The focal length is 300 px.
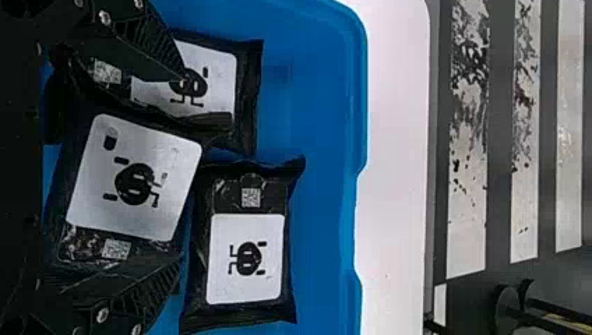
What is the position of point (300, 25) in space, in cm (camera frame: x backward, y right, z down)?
(-22.3, 0.3, -10.4)

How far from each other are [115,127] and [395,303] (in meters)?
0.336

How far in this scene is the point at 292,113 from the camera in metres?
0.272

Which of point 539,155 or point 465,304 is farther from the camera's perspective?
point 539,155

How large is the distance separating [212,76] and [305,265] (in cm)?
16.6

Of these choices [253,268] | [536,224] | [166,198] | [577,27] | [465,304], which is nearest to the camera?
[166,198]

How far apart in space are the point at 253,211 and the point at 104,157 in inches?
3.95

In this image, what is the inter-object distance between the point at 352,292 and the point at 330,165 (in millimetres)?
97

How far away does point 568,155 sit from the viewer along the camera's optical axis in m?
2.554

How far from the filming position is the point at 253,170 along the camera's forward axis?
0.225 metres

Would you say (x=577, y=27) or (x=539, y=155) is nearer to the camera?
(x=539, y=155)

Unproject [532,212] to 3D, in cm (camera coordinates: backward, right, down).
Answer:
(-220.6, 174.2, 34.4)

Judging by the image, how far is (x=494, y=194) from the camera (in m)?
1.930

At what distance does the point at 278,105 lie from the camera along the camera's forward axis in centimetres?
27.1

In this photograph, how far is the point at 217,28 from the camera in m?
0.216

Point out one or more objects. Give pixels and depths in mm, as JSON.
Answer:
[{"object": "white label", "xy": [131, 182], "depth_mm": 181}]

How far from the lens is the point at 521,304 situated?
6.738 ft

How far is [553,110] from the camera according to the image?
2.402 meters
